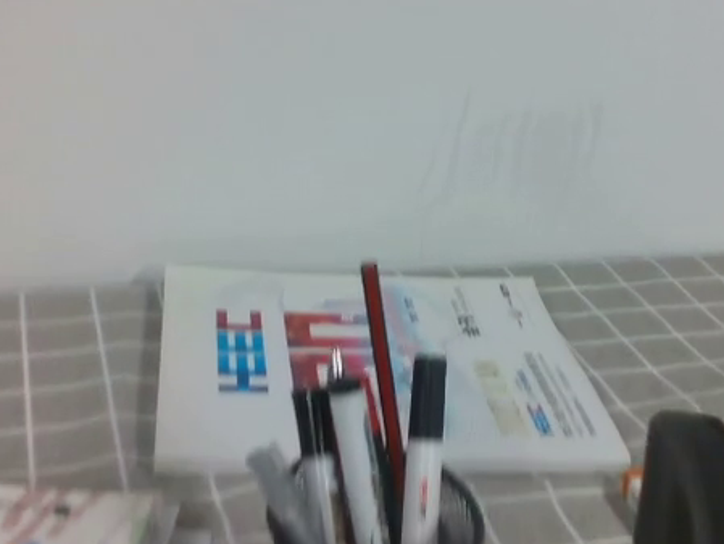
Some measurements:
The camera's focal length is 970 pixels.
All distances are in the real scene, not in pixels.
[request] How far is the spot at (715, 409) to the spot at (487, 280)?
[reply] 0.202 m
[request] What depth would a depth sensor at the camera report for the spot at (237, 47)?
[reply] 0.663 m
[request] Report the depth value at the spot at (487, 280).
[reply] 0.796 m
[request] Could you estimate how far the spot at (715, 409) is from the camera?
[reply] 0.683 m
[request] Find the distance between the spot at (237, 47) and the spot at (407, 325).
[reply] 0.232 m
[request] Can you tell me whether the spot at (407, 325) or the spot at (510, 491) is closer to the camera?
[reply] the spot at (510, 491)
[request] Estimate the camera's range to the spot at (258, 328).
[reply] 0.688 m
